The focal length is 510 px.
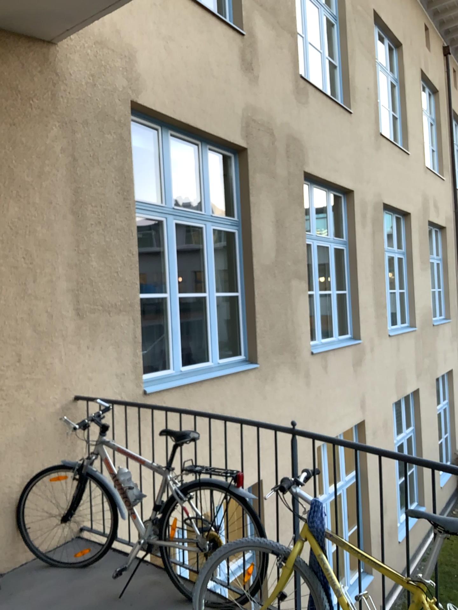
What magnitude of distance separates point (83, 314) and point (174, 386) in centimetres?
135

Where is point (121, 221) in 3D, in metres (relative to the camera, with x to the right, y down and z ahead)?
(-0.89, -0.64, 4.27)

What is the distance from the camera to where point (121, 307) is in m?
4.26

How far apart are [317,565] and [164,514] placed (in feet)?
3.74

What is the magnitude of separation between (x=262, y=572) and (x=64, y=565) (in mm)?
1672

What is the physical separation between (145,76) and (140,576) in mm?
3949

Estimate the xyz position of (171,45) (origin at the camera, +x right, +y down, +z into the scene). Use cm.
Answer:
(-53, -238, 482)

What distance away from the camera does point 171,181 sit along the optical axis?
5.00m

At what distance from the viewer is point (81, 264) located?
3893 millimetres

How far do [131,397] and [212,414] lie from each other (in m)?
1.66

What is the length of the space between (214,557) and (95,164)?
9.76 feet

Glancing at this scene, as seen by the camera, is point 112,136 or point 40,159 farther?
point 112,136

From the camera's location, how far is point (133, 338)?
14.2 feet

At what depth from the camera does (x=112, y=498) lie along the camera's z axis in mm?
3271

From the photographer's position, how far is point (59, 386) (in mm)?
3678

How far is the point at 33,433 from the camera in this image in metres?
3.51

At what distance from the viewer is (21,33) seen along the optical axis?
3.50 metres

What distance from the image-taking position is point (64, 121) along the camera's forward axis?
3803 millimetres

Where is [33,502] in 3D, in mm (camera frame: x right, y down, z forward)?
(-1329, 1398, 3500)
